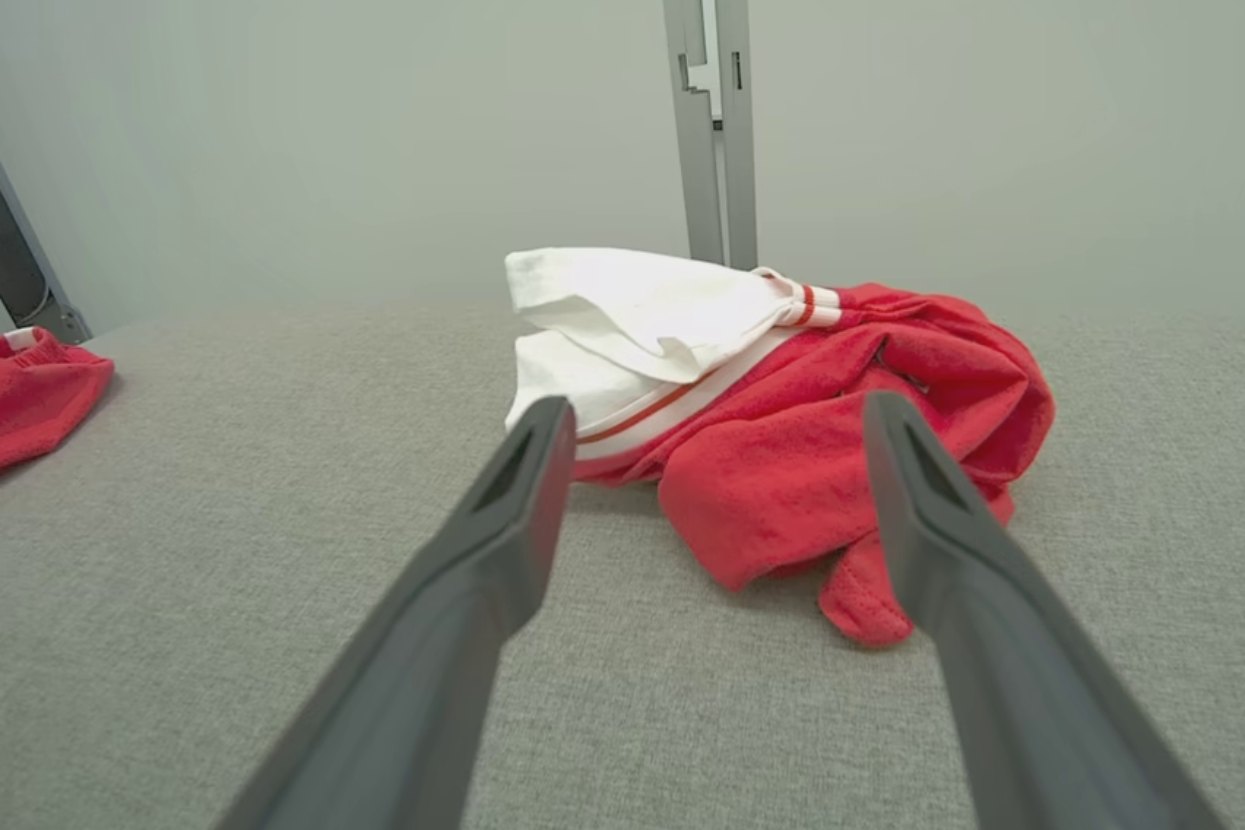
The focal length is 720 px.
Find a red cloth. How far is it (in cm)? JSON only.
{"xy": [760, 468], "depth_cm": 24.7}
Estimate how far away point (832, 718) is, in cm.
22.0
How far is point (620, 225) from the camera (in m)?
0.83
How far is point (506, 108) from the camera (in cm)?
79.1
